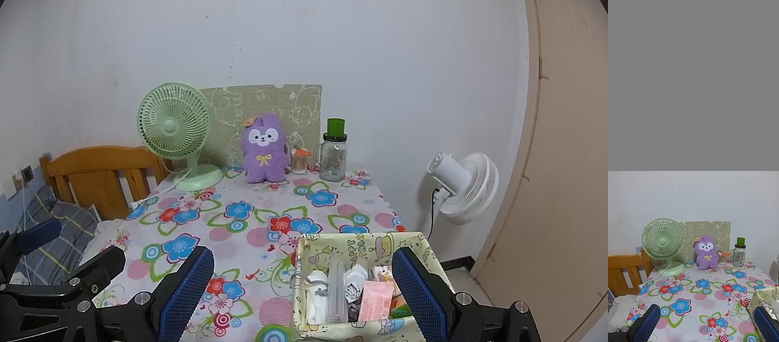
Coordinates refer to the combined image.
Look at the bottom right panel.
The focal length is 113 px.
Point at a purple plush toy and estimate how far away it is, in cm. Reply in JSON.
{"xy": [706, 254], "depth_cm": 68.1}
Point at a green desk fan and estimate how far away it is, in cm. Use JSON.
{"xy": [663, 244], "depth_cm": 50.4}
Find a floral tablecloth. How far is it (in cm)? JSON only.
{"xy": [705, 296], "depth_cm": 47.1}
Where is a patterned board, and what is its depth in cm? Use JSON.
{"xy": [719, 231], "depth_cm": 75.0}
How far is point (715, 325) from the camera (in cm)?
34.2
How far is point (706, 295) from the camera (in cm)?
48.2
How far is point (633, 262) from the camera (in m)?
0.70
